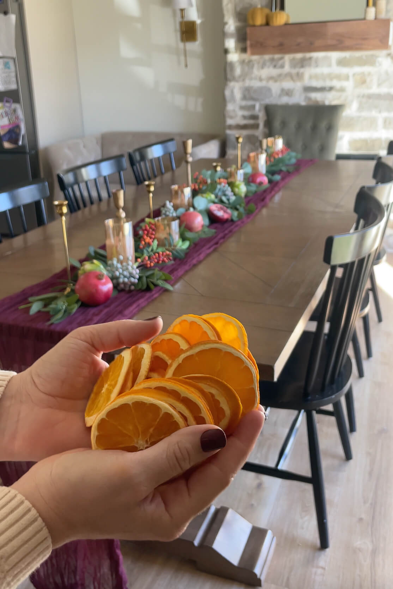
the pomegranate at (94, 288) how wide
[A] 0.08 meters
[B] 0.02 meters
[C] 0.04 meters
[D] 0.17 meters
A
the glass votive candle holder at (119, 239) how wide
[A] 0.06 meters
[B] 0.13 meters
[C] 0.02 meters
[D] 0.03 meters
A
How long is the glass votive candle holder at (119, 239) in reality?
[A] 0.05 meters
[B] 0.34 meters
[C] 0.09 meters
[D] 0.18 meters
C
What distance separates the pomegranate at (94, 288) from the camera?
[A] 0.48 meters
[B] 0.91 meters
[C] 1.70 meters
C
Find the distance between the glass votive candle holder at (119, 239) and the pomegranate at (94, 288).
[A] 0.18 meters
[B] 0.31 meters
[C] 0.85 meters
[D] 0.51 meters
A
